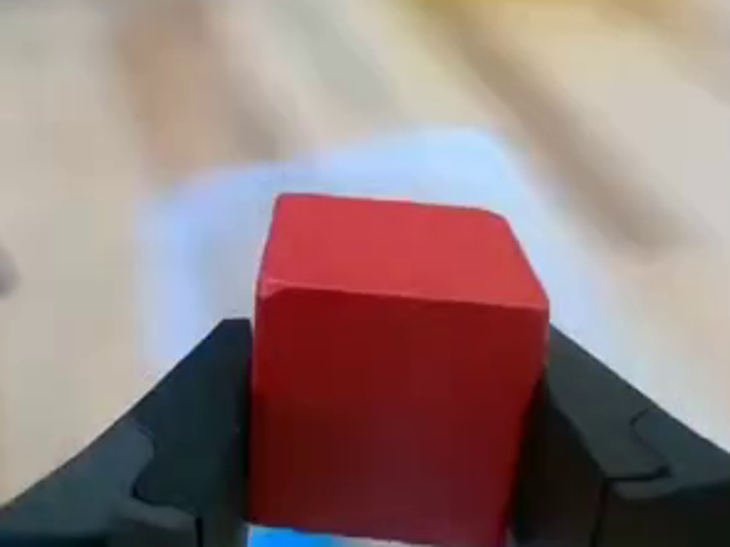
Question: Judging by the image, how wide do you think the red block at (404,305) is? I need it in millimetres.
Answer: 28

Question: Depth reading at the red block at (404,305)? I need it in millimetres.
Answer: 78

